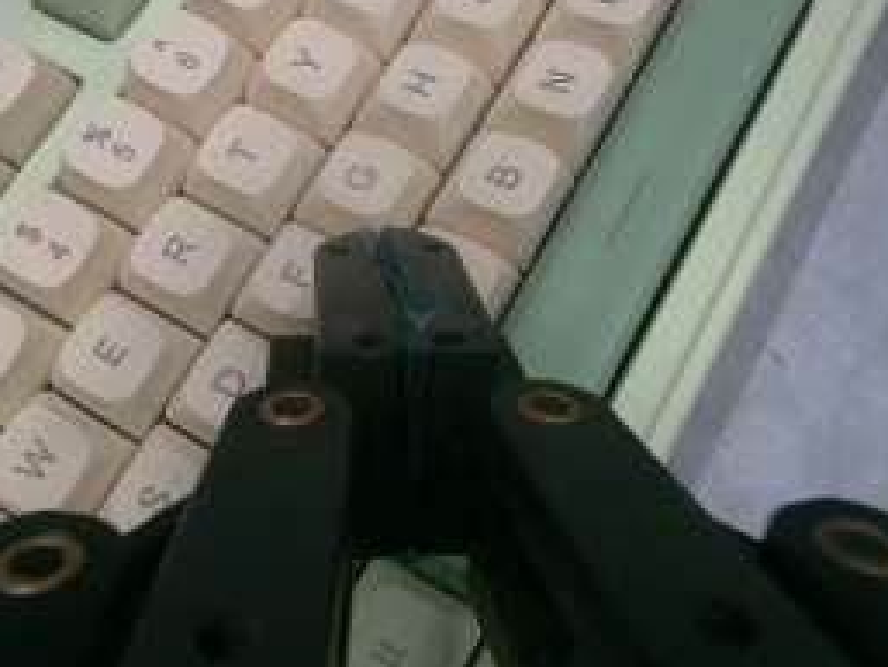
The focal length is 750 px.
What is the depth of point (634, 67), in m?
0.12
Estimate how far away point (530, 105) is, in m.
0.12
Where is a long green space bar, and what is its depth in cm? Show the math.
Position in the image: (661, 188)
Edge pixels: (617, 125), (715, 174)
Size in pixels = √((715 − 617)² + (174 − 125)²) = 110 px
True size ≈ 1.6 cm
Distance from the camera = focal length × true size ÷ size in pixels = 750 × 1.6 ÷ 110 = 10.9 cm
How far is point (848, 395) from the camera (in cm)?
12.3
